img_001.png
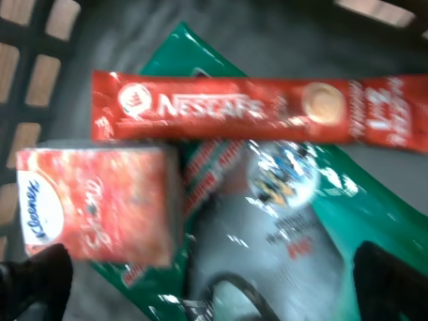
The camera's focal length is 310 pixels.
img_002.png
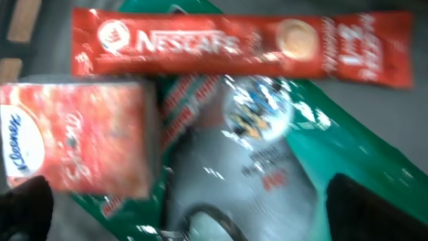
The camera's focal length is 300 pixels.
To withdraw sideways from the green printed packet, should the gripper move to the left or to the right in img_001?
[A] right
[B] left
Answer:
[B] left
